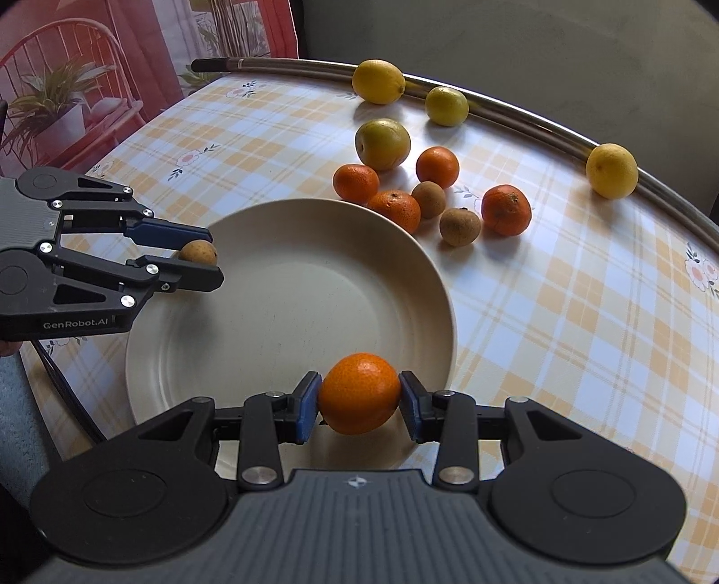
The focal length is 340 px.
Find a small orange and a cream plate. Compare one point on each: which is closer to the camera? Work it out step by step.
Small orange: pixel (358, 398), depth ≈ 12.1 cm
Cream plate: pixel (326, 280), depth ≈ 21.7 cm
Depths: 12.1 < 21.7
Closer to the camera: small orange
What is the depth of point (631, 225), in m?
0.236
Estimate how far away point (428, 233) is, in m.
0.239
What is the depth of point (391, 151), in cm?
25.3
